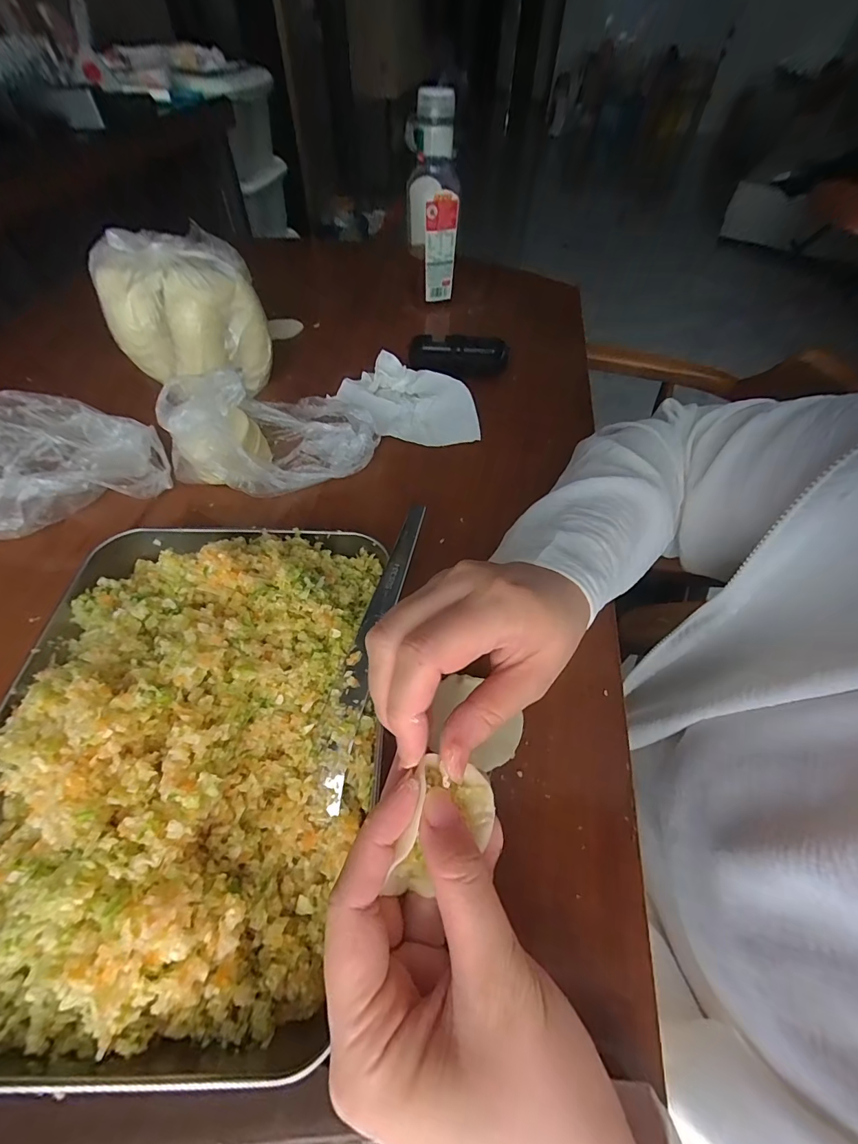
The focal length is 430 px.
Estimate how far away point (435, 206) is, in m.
0.506
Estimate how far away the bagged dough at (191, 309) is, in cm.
42.6
